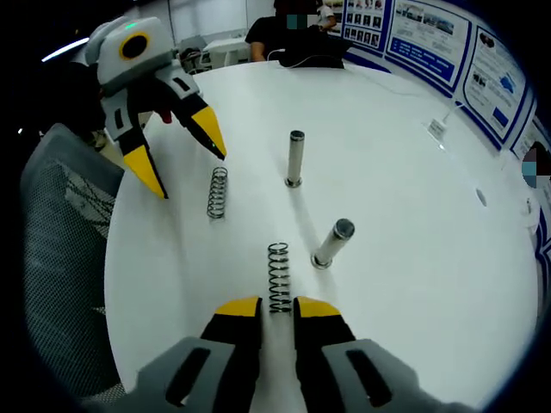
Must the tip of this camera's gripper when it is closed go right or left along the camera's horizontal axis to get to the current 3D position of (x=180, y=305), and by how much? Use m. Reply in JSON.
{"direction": "left", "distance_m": 0.081}

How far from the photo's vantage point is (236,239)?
0.145m

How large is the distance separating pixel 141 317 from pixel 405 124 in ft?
1.572

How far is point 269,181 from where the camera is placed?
0.177 meters

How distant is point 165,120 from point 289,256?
0.200 m

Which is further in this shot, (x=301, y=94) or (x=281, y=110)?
(x=301, y=94)

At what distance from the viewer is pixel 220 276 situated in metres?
0.129

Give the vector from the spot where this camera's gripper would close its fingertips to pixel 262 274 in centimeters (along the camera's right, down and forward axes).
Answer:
(-1.6, -1.5, 0.5)

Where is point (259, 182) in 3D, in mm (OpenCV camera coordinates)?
(-18, -30, 176)

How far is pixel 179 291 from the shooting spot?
0.397 feet

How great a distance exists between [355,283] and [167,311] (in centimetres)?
15.2

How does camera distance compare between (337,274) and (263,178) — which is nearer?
(337,274)

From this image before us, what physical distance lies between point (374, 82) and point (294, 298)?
2.032 ft

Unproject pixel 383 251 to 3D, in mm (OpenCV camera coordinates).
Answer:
(92, 34, 139)

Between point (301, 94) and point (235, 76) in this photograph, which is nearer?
point (301, 94)

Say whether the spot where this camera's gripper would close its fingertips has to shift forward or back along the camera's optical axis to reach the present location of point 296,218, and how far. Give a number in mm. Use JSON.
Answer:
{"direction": "forward", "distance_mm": 30}

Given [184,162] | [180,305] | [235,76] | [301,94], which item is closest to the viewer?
[180,305]

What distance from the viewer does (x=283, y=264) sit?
0.135 m

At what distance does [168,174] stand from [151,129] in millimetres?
163

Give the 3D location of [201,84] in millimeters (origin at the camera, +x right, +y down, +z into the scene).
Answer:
(-201, -335, 356)

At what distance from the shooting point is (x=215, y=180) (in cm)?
17.3

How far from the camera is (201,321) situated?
11.0cm

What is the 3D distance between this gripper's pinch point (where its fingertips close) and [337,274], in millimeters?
45

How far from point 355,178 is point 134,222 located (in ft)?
0.804

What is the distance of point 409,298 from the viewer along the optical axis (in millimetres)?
115

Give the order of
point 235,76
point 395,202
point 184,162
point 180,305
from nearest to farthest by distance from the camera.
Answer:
point 180,305
point 395,202
point 184,162
point 235,76

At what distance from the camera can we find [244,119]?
24.1cm
